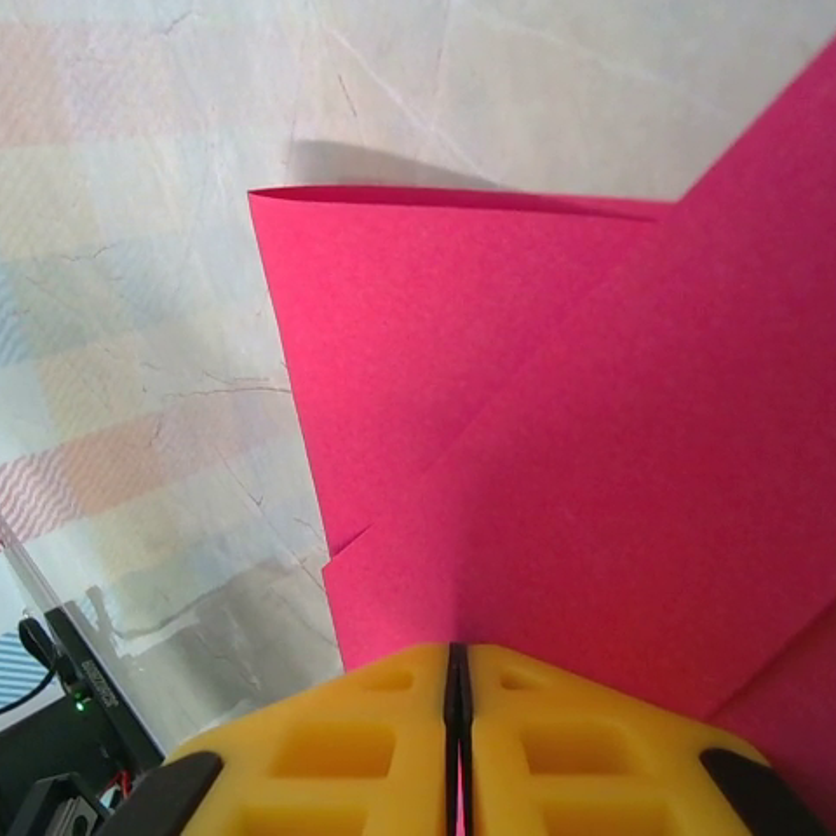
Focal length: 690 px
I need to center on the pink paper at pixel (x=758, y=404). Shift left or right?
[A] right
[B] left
[A]
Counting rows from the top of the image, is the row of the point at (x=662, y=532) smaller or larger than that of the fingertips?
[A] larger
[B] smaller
[B]
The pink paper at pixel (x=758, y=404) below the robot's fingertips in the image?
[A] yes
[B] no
[B]
